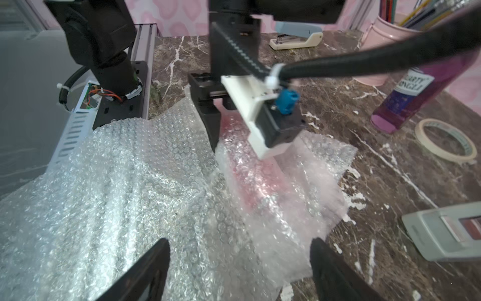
**The bottle at [426, 79], left of the hand or right of it?**
Right.

**In the picture from the camera on the wrist, what's the up/down difference between the bottle at [426, 79] and the gripper's direction line? [mm] A rough figure will do.**
Up 65 millimetres.

